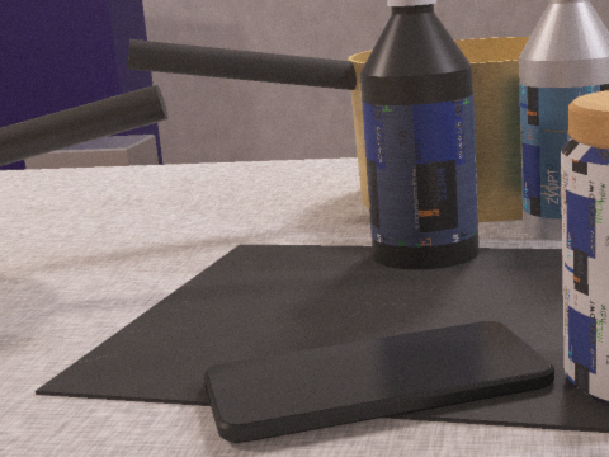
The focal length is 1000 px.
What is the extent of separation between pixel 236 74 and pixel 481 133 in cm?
18.8

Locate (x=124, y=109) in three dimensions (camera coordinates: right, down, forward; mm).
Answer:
(-107, -71, 608)

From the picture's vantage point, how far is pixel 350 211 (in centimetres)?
79.0

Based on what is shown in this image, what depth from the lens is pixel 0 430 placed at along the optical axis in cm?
45.4

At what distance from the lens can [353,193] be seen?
0.849 meters

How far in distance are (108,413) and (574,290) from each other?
21.5 cm

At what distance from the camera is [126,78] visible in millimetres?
2891

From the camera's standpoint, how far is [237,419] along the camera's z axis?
1.374ft

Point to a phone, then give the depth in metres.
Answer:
(371, 380), 0.445 metres

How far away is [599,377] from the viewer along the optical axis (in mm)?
409

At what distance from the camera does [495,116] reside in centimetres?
70.2

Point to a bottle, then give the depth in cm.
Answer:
(419, 139), 60.0 cm

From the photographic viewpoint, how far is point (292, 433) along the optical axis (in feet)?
1.374

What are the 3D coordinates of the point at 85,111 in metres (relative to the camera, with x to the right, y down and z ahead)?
(-0.130, -0.070, 0.610)
